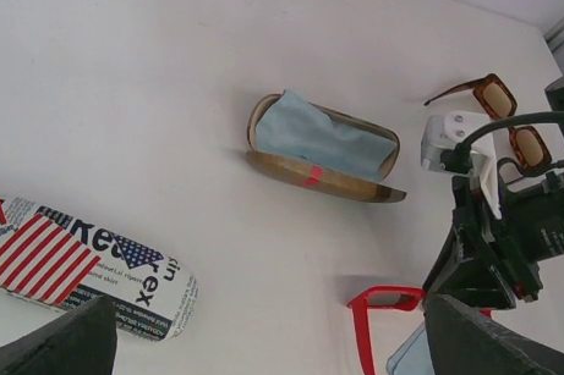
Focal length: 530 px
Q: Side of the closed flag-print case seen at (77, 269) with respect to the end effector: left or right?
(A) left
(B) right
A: (A) left
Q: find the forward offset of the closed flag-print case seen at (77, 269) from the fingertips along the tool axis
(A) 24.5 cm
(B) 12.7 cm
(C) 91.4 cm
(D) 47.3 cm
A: (B) 12.7 cm
